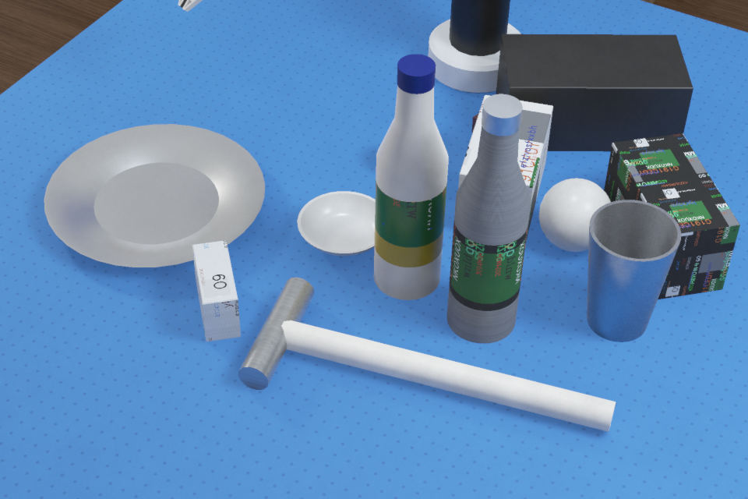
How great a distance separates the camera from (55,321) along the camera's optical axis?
1.16m

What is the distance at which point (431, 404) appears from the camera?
1.09 meters

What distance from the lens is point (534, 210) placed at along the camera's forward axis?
4.169 feet

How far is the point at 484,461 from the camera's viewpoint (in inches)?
41.40

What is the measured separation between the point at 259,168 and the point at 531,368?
0.34 meters

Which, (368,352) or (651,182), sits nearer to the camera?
(368,352)

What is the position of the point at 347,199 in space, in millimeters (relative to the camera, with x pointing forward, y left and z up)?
(1255, 25, 47)

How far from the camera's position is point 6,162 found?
1310mm

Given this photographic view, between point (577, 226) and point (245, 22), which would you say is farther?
point (245, 22)

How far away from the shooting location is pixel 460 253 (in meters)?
1.09

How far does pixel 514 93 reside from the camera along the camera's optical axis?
1285mm

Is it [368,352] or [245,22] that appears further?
[245,22]

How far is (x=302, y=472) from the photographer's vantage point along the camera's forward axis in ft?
3.42

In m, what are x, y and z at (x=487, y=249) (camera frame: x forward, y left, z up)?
(1.069, -0.091, 0.000)

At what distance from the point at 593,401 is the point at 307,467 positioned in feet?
0.77

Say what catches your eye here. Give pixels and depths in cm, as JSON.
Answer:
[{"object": "bottle", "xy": [411, 189], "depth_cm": 109.2}, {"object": "bowl", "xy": [339, 223], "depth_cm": 124.7}]

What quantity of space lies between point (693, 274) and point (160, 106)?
0.57 m

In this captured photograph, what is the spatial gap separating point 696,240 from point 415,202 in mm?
247
